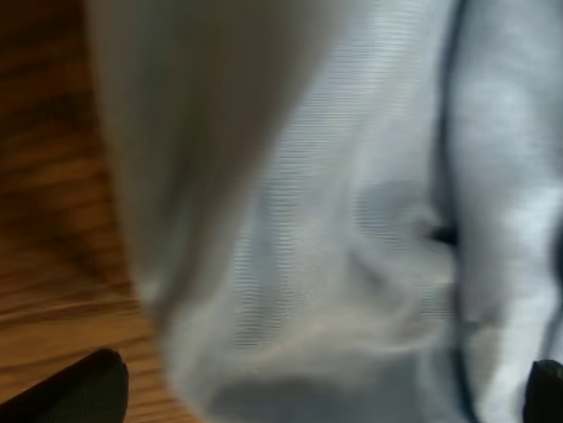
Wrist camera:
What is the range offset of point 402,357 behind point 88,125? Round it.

Around 0.03 m

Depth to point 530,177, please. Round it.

Around 0.09 m

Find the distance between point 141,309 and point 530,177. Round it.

Around 0.09 m

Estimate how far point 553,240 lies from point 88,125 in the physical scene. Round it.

Around 0.10 m

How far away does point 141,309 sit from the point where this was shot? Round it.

Around 0.11 m

